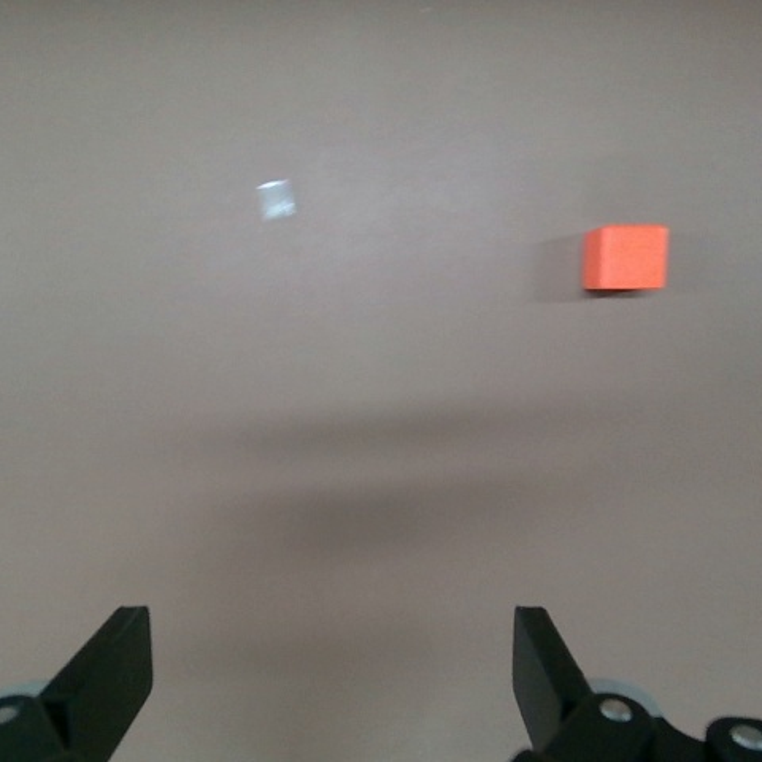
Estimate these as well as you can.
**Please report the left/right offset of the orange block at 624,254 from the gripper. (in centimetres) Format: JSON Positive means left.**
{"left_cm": -20.8}

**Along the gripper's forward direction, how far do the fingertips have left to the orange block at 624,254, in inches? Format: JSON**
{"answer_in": 13.1}

